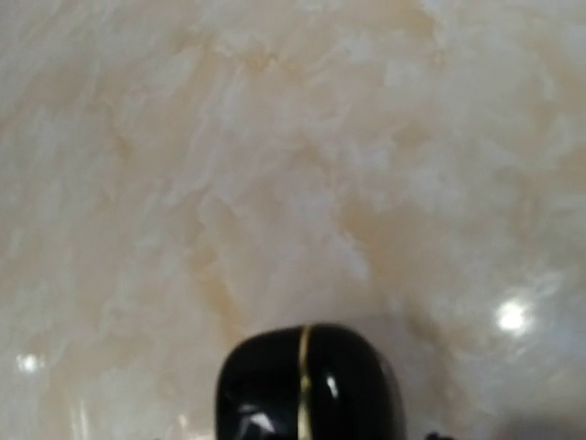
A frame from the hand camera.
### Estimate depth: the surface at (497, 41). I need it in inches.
5.2 inches

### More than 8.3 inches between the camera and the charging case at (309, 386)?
Nope

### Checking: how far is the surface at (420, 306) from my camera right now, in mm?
118 millimetres

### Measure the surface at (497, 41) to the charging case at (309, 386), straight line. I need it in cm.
11.5 centimetres

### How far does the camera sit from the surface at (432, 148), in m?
0.132 metres

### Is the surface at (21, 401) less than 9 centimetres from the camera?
Nope

